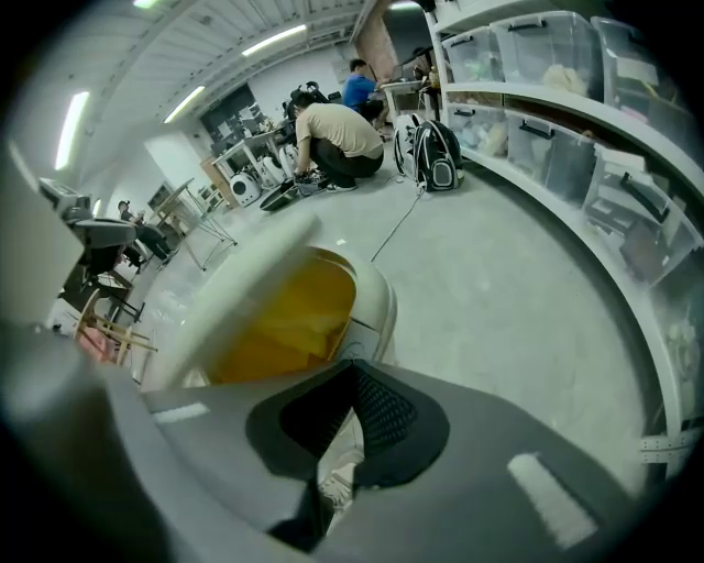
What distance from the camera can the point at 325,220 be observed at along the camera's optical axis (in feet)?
3.39

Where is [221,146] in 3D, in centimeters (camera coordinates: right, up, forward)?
(-202.6, 202.3, 171.0)

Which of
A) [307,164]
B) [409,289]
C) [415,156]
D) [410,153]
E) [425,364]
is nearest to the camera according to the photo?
[425,364]

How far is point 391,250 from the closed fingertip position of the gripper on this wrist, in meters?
0.66

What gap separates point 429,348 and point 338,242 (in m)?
0.65

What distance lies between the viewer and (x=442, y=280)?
561 millimetres

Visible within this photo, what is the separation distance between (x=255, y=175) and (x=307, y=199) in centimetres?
144.7

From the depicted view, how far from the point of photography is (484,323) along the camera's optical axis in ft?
1.41

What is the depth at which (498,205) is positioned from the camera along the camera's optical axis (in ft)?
2.27

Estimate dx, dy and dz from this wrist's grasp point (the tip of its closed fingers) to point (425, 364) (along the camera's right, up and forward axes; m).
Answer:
(0.210, -0.192, 0.319)

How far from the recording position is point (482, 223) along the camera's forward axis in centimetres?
65.4

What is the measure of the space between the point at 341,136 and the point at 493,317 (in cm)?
123.0

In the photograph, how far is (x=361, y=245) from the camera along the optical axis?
79.3cm

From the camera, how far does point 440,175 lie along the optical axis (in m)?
0.78

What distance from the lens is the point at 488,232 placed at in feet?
2.02

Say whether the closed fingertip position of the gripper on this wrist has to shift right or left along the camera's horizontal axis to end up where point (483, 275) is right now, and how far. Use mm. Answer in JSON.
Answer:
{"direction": "right", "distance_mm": 480}

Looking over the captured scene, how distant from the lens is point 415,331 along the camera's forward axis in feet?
1.61

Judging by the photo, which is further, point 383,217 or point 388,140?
point 388,140

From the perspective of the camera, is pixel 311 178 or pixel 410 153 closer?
pixel 410 153

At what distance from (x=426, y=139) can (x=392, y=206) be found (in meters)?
0.42

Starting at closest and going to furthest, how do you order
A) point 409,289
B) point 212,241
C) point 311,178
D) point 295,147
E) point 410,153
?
point 409,289 → point 410,153 → point 311,178 → point 212,241 → point 295,147

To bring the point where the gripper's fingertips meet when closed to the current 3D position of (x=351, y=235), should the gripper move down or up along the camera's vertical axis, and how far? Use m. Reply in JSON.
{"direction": "up", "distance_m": 0.282}

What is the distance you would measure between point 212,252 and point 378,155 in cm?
178.9

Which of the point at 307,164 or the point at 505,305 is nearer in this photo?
the point at 505,305

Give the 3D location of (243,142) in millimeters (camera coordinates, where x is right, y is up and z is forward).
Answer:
(-1464, 1809, 1573)

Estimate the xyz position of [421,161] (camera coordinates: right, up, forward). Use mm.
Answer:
(386, 679, 797)

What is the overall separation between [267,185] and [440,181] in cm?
217.7
